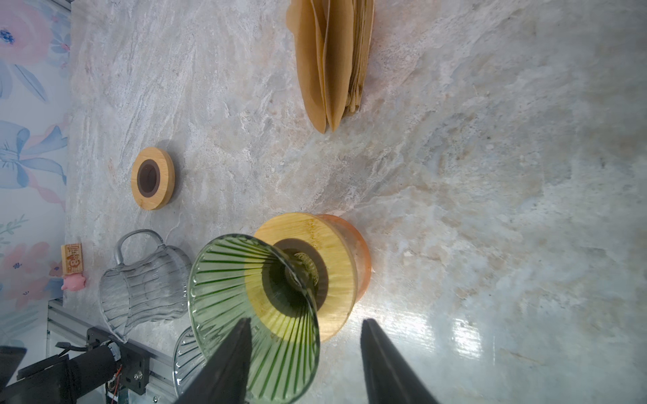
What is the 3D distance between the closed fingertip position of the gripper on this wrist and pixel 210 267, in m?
0.088

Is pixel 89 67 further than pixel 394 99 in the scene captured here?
Yes

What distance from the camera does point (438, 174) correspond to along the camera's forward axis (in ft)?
0.757

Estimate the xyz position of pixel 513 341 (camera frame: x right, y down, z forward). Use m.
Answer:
(0.187, 0.119, 0.204)

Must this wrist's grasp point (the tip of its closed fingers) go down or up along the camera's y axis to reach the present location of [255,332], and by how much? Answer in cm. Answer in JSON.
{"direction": "down", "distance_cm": 4.7}

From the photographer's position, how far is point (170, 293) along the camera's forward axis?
0.327 metres

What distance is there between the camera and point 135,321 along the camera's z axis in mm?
298

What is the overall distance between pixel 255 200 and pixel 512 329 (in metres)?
0.306

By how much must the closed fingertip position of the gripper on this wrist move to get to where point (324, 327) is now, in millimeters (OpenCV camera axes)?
(15, 39, 78)

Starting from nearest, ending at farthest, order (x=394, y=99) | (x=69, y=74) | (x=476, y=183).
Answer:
1. (x=476, y=183)
2. (x=394, y=99)
3. (x=69, y=74)

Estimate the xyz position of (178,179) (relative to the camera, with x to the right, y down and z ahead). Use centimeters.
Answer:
(-22.1, -3.6, 39.0)

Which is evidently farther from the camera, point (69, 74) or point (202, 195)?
point (69, 74)

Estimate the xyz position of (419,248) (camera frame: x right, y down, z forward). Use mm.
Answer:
(118, 46, 237)

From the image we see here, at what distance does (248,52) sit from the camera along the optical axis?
13.16 inches

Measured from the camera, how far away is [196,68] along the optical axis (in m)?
0.378

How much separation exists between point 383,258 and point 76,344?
2.320 ft

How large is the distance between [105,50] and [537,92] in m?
0.747

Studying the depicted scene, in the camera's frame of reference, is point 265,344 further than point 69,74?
No

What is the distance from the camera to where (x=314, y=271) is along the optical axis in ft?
0.582

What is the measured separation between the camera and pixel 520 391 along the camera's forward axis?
0.201 m

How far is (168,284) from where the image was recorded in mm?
328

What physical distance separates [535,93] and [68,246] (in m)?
0.814

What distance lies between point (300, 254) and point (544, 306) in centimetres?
21.7

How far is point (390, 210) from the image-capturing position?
249 mm

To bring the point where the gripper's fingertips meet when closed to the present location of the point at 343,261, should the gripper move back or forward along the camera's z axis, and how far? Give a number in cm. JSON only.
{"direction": "forward", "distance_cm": 7.3}

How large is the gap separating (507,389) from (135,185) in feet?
1.808

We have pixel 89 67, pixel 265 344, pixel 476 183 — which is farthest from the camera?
pixel 89 67
